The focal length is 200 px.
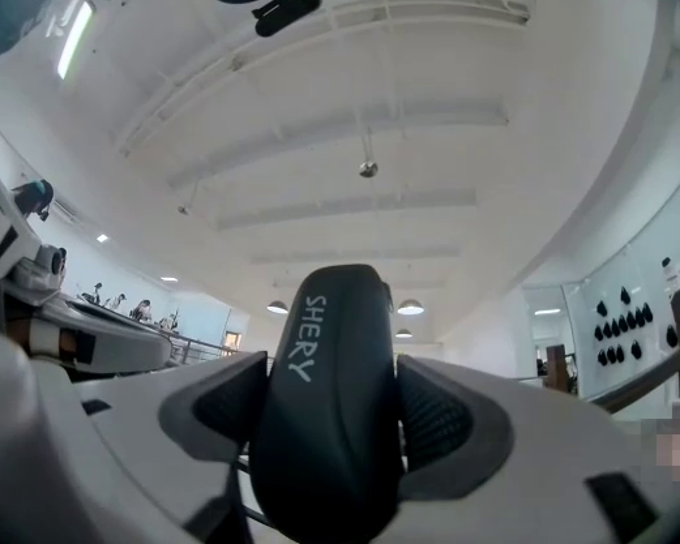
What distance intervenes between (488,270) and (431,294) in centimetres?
311.4

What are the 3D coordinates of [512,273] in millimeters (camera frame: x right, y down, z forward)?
(2404, 51, 2263)

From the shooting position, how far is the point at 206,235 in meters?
4.479

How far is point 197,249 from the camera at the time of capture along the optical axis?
172.26 inches

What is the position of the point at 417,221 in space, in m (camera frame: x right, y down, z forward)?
(1.537, -0.999, 3.696)

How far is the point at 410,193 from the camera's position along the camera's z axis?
317.9 centimetres

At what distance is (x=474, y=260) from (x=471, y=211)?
95.3cm

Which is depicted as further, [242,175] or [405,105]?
[242,175]

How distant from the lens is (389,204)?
3400 mm

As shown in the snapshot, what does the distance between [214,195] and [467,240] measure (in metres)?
5.456

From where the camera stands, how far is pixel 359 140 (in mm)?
2275

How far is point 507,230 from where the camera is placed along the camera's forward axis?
2252mm

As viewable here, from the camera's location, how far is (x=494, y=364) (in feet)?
9.471

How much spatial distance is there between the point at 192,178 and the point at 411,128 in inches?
152.15

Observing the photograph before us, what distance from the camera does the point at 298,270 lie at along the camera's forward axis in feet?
19.093

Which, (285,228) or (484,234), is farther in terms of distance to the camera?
(285,228)

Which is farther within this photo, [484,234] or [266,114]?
[484,234]
